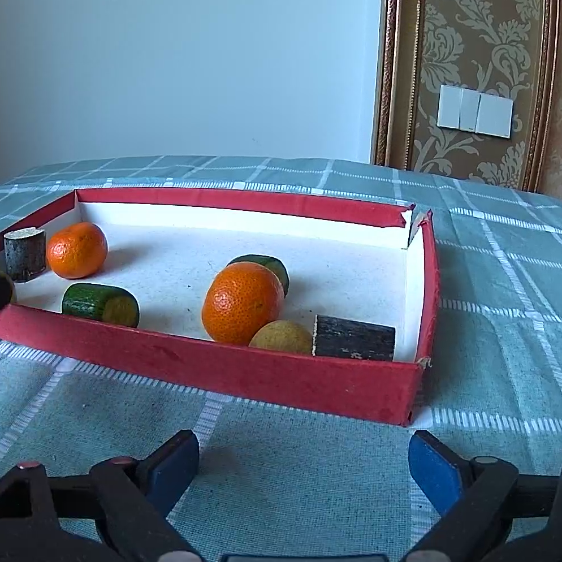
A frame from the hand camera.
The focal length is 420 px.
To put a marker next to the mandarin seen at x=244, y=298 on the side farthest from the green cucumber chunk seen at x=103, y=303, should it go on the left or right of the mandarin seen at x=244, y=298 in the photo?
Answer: Right.
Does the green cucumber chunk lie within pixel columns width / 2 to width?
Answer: No.
